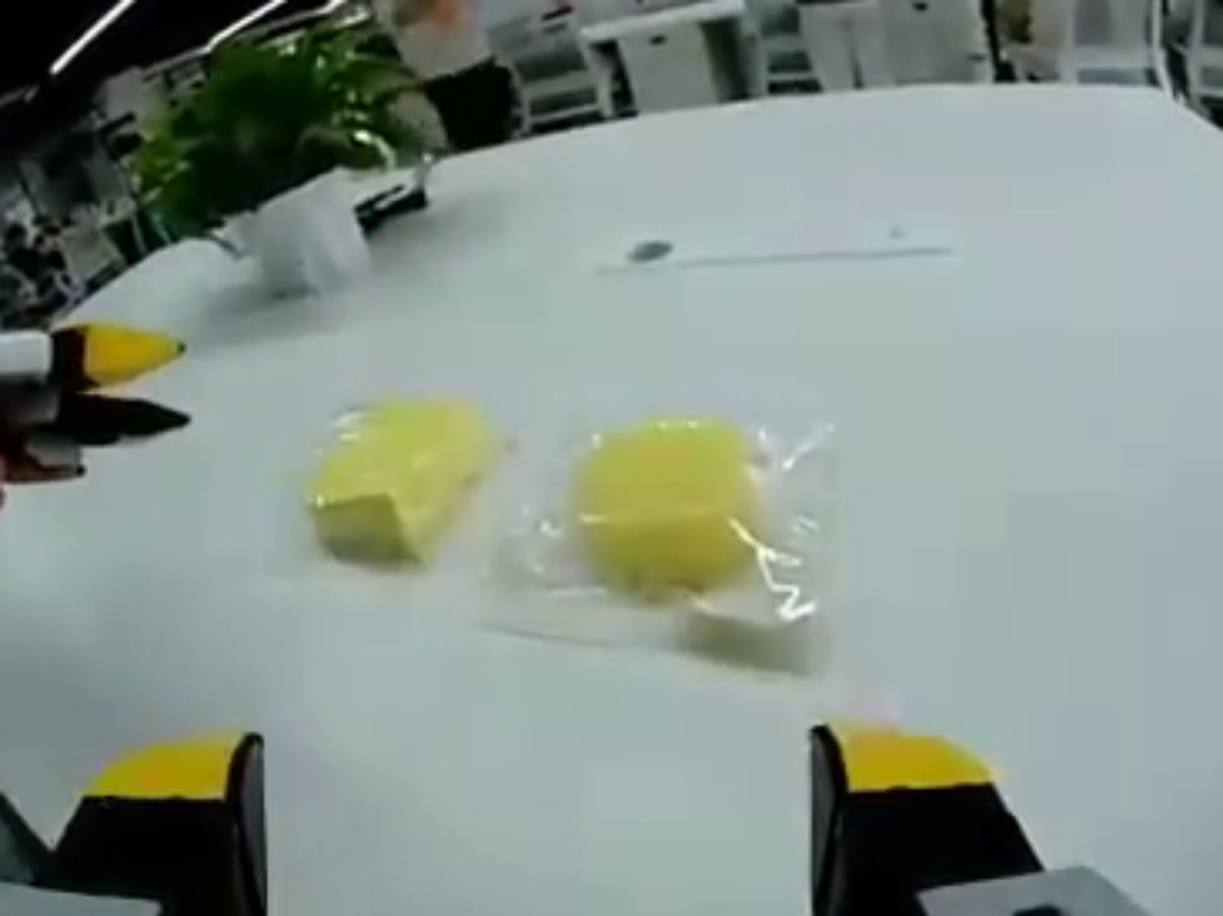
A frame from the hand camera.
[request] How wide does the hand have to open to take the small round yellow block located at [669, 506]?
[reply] 3.2 inches
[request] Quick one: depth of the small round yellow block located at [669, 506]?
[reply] 11.3 inches
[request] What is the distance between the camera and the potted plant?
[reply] 27.7 inches
